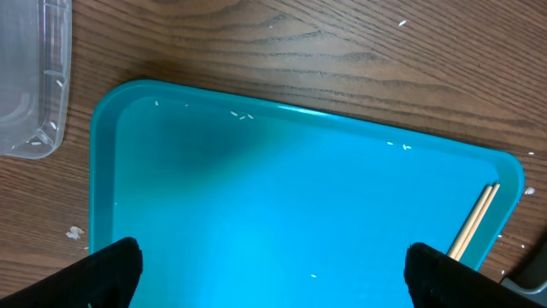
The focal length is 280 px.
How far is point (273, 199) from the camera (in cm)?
27.2
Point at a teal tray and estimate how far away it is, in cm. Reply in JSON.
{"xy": [276, 204], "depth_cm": 27.4}
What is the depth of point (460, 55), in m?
0.24
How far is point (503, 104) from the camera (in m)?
0.26
